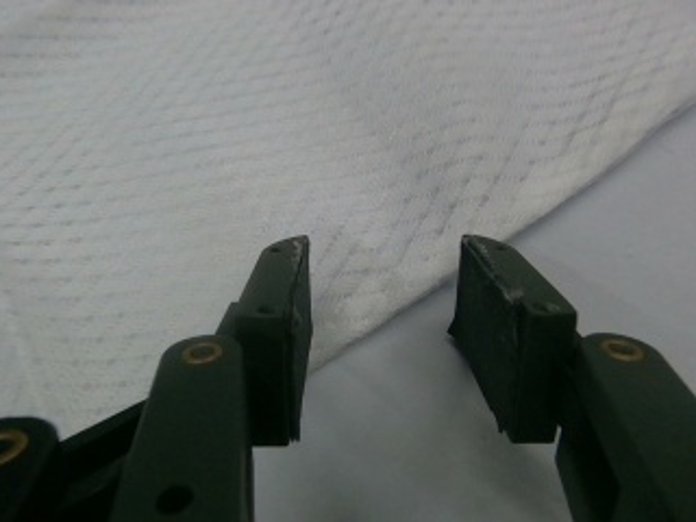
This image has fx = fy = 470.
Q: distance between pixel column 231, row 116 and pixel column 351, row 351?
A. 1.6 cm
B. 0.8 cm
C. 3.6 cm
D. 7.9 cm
D

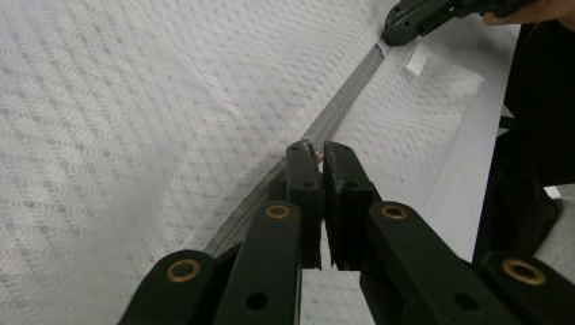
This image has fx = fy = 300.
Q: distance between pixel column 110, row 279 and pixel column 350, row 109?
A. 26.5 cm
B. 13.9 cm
B

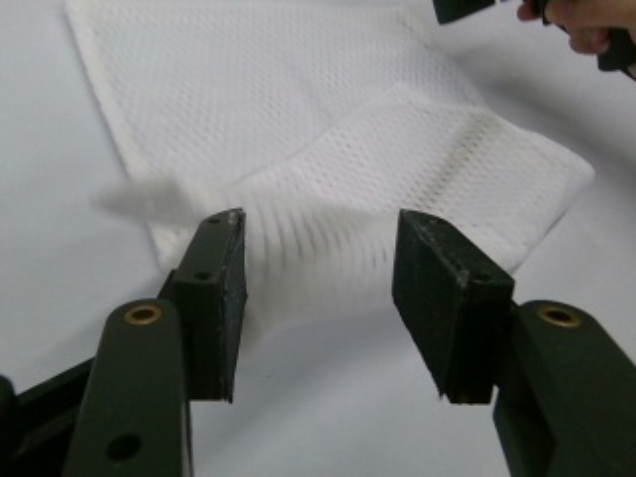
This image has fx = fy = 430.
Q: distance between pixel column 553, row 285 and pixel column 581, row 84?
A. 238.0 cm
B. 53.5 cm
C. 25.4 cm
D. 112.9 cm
C

